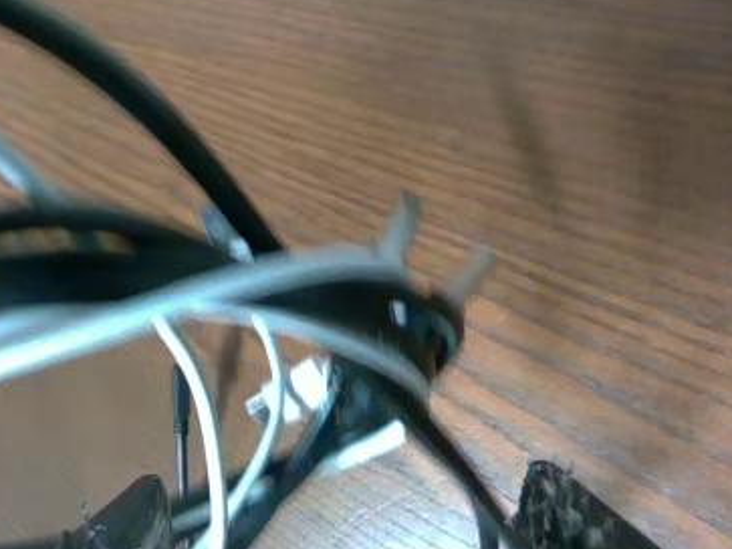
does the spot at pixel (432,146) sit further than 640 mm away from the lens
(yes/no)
no
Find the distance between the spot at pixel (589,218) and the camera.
235 mm
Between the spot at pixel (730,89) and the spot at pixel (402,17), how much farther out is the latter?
66 mm
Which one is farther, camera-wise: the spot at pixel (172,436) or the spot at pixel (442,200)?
the spot at pixel (172,436)
